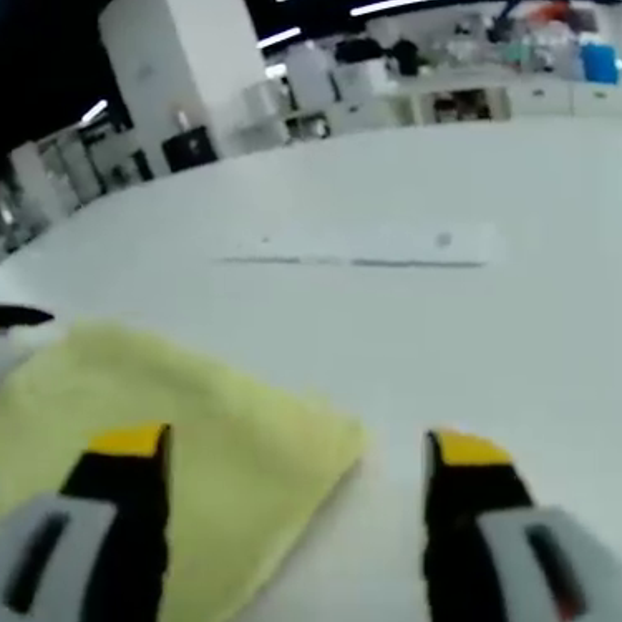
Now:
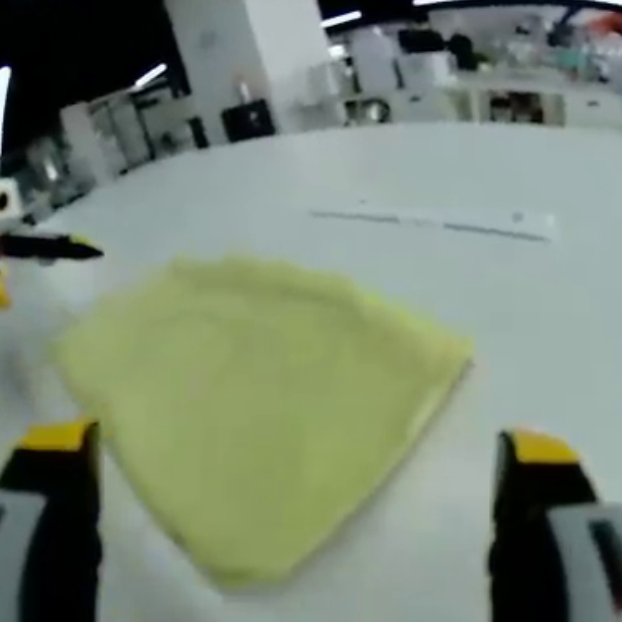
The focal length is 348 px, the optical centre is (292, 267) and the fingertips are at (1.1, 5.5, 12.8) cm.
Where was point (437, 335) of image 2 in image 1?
[315, 430]
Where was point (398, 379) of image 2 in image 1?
[265, 480]
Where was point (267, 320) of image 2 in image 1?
[138, 407]
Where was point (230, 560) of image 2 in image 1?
out of view
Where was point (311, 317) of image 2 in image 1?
[176, 403]
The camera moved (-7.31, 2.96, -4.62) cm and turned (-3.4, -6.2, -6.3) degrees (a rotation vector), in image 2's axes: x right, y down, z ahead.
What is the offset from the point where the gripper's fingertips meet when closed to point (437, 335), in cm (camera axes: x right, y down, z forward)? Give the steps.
In image 1: (315, 430)
Lens distortion: too large to triangulate
Depth by eye ≈ 20.3 cm
Right of the camera ≈ 9.1 cm
Down from the camera ≈ 4.3 cm
Offset = (right, down, depth) - fingertips = (9.1, 4.3, 20.3) - (1.1, 5.5, 12.8) = (8.0, -1.2, 7.5) cm
Between the fingers? no
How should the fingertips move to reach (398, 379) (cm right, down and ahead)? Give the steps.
In image 1: (265, 480)
Lens distortion: too large to triangulate
Depth by eye ≈ 18.5 cm
Right of the camera ≈ 6.1 cm
Down from the camera ≈ 6.4 cm
Offset = (right, down, depth) - fingertips = (6.1, 6.4, 18.5) - (1.1, 5.5, 12.8) = (5.0, 0.9, 5.7) cm
Between the fingers? no
